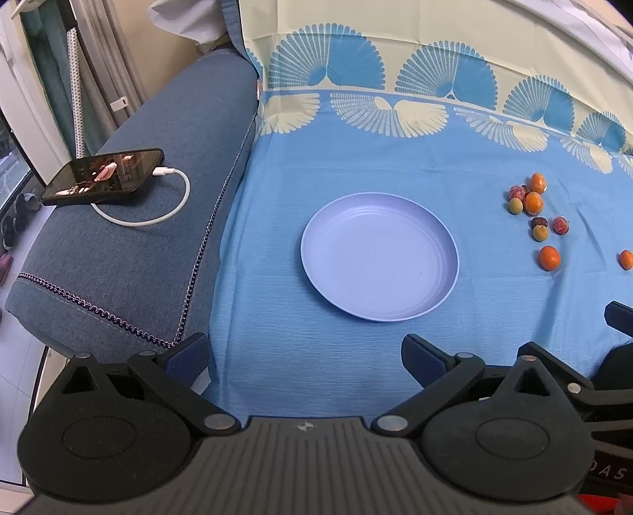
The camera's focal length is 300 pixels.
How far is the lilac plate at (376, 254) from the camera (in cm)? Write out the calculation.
Physical span: about 20.0 cm
Edge pixels: (301, 241), (458, 272)
Span in pixels = sqrt((458 - 301)^2 + (272 - 241)^2) = 160 px
Depth = focal length * physical span / span in pixels = 300 * 20.0 / 160 = 37.5 cm
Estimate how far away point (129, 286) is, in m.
0.226
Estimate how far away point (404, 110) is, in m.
0.581
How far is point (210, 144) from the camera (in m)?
0.376
